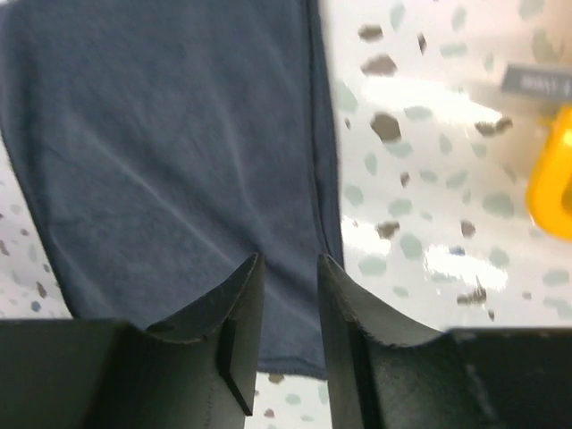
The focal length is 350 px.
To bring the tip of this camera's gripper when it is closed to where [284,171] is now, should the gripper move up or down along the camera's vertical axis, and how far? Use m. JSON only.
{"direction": "up", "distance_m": 0.053}

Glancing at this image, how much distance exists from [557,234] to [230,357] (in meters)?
0.16

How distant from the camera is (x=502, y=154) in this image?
8.30 inches

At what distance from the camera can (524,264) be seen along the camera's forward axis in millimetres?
223

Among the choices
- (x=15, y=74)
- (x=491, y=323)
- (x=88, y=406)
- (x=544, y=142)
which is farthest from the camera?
(x=15, y=74)

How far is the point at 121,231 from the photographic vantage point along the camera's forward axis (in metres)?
0.32

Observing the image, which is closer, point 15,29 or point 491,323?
point 491,323

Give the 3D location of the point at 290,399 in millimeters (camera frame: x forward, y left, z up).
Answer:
(307, 2, -158)

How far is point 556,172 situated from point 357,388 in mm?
148

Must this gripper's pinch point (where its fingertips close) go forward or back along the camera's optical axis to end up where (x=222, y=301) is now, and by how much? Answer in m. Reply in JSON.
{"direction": "back", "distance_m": 0.058}

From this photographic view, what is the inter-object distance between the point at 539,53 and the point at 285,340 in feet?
0.85

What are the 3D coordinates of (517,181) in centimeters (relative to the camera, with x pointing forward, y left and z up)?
(21.2, -13.7, 2.3)

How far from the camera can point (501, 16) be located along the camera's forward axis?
0.637 ft

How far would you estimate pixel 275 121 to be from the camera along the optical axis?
24.9cm

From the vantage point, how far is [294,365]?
297 mm

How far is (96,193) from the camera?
0.32 meters

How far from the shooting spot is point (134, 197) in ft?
0.99

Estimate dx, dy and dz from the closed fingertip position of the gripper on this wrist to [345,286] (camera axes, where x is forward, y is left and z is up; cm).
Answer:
(-4.5, -1.7, -0.2)

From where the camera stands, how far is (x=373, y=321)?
0.257ft

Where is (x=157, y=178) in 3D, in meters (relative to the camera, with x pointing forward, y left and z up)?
(0.291, 0.112, 0.035)

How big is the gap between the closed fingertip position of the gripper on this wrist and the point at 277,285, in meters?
0.14

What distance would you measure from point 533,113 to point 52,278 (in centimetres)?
44.1

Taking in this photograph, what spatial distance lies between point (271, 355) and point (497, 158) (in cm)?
22.8

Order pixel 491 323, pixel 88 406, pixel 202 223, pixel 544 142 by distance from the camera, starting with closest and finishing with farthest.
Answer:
pixel 88 406 → pixel 544 142 → pixel 491 323 → pixel 202 223

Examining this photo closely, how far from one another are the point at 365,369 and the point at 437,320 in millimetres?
220

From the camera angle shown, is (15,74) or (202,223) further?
(15,74)

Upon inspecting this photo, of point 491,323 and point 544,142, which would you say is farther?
point 491,323
